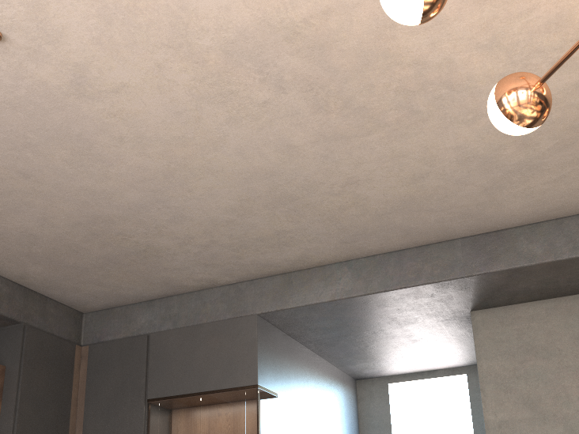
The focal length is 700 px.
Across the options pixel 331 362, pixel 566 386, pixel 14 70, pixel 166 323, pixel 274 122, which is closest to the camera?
pixel 14 70

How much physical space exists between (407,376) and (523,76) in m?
5.39

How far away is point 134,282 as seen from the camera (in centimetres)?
553

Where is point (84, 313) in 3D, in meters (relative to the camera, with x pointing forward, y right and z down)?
(6.13, -1.83, 0.85)

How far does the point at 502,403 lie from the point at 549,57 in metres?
2.77

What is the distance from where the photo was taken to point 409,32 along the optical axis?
3.14 meters

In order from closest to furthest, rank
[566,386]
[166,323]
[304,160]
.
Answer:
[304,160], [566,386], [166,323]

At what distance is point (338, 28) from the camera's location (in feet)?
10.2

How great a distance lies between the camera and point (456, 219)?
472cm

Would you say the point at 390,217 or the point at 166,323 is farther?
the point at 166,323

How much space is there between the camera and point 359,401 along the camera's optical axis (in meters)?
7.25

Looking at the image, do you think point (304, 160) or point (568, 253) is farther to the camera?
point (568, 253)

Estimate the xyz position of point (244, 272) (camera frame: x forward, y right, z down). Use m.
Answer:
(5.41, -0.35, 0.43)

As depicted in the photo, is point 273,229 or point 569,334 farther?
point 569,334

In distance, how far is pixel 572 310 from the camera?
17.0 feet

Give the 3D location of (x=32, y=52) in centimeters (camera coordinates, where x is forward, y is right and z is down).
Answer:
(316, -113, -72)

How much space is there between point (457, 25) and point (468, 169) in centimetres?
122

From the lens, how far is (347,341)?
611cm

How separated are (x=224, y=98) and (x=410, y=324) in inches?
117

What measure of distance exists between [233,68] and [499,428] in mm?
3330

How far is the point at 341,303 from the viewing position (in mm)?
5227

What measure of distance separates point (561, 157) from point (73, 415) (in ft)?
13.8

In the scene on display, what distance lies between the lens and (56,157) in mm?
3901
